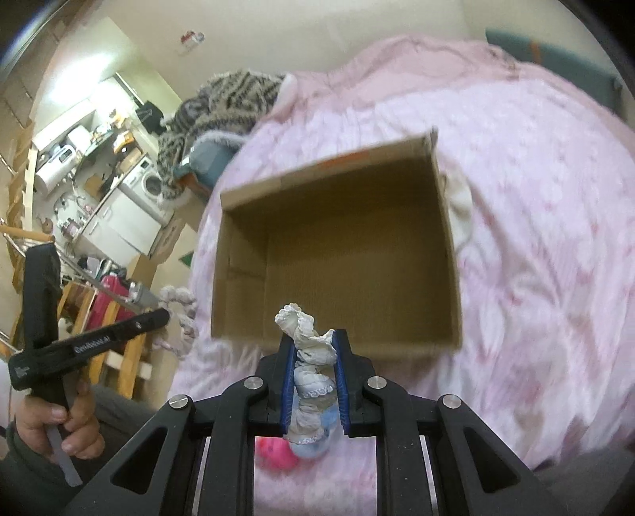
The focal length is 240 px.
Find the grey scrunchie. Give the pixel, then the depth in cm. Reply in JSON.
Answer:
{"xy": [181, 314], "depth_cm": 22.2}

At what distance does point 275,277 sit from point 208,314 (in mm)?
192

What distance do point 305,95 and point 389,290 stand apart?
108.7 centimetres

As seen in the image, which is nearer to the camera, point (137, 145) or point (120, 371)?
point (120, 371)

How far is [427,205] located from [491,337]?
17.9 centimetres

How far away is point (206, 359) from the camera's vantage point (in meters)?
0.383

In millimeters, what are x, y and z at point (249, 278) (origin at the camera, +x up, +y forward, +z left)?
(-5, 360, 99)

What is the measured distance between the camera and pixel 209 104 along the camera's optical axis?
2.525ft

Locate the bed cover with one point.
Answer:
(536,238)

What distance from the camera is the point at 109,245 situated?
178.7 centimetres

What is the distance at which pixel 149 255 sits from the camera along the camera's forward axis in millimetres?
2259

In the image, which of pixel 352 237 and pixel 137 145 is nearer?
pixel 352 237

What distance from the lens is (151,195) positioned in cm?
231.5

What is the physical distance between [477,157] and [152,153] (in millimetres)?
3385

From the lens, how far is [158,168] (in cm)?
87.9

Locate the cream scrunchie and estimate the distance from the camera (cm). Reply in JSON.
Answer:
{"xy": [308, 341], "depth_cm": 10.6}

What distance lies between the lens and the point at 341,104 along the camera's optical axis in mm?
826

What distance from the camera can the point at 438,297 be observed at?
255 mm

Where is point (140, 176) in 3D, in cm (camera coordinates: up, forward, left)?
(118.2, 218.7, 209.8)

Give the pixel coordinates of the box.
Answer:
(449, 254)

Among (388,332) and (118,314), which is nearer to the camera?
(388,332)
